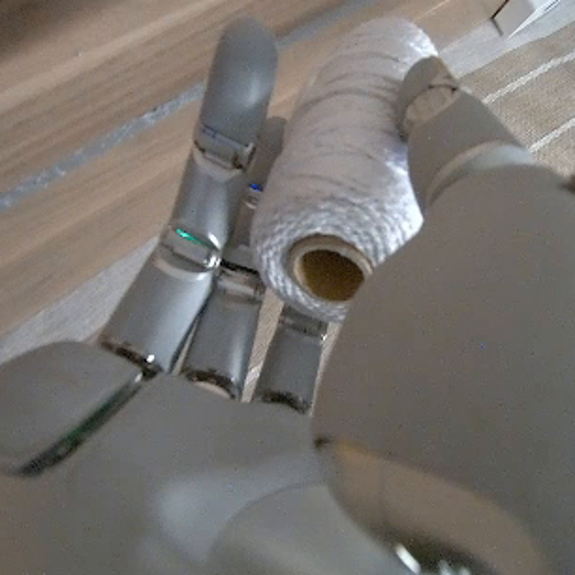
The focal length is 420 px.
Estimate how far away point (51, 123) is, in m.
0.23
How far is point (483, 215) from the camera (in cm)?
6.6
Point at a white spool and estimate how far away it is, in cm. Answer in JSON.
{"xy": [333, 188], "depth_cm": 10.3}
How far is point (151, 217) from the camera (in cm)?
44.9
